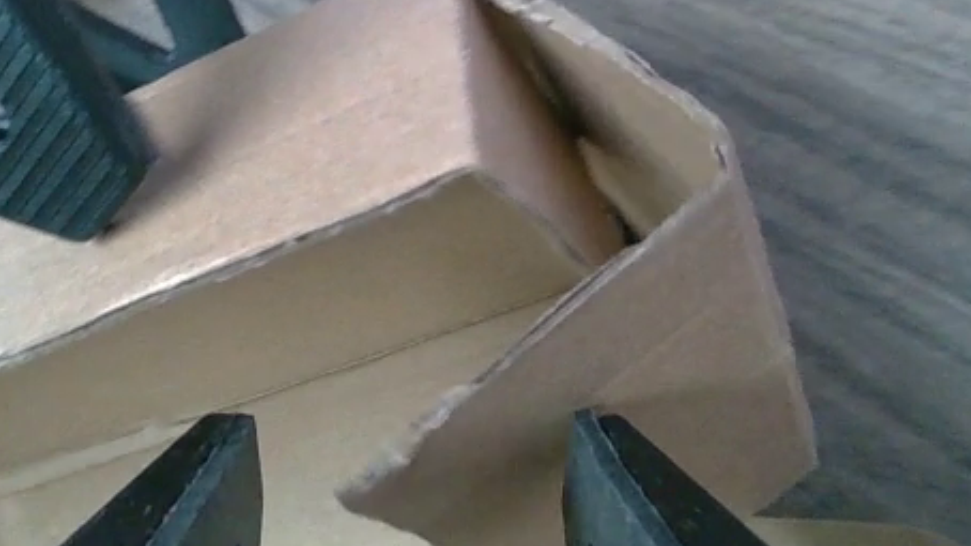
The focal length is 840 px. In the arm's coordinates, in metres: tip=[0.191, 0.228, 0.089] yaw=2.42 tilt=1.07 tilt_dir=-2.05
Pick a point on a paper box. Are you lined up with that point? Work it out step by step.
Paper box: at (471, 178)
Going straight down, the gripper lands at: (411, 464)
Gap right in the picture ≈ 0.017 m
Gap up in the picture ≈ 0.022 m
Picture right, in the arm's axes = (cos(yaw), sin(yaw)) = (cos(2.42), sin(2.42)) = (-0.751, 0.661)
Picture up, in the arm's axes = (-sin(yaw), cos(yaw)) = (-0.661, -0.751)
Move = gap right × picture right + gap up × picture up = 0.017 × (-0.751, 0.661) + 0.022 × (-0.661, -0.751) = (-0.027, -0.005) m
New position = tip + move = (0.191, 0.228) + (-0.027, -0.005) = (0.164, 0.223) m
Length of the move = √((-0.027)² + (-0.005)²) = 0.027 m
Lined up (within 0.02 m)? 0.027 ≥ 0.02, so no
